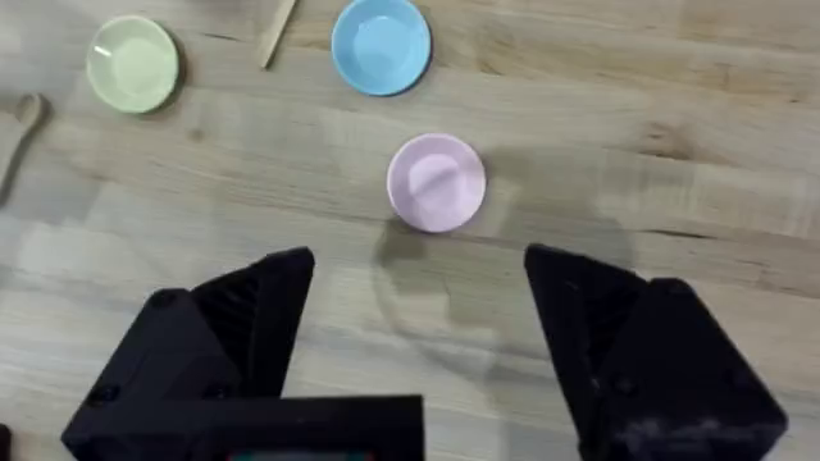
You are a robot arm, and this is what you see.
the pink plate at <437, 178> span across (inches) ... 3.1
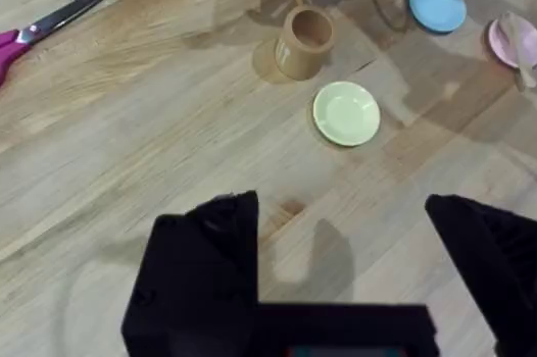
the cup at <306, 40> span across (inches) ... 2.2
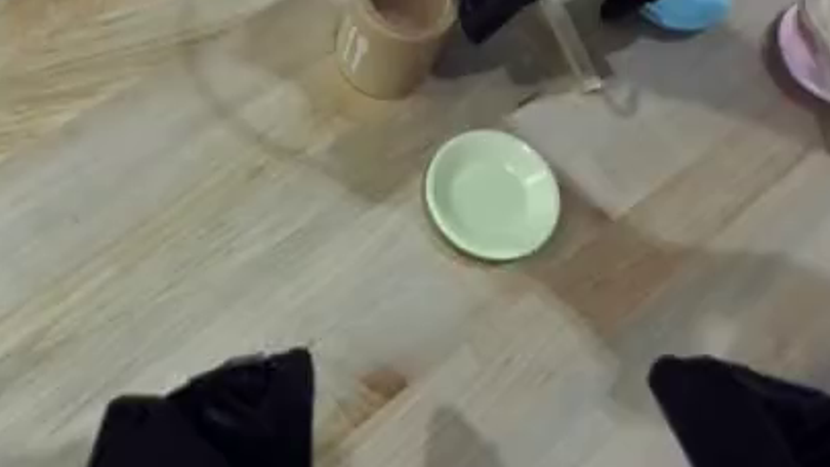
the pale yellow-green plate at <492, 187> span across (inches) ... 3.1
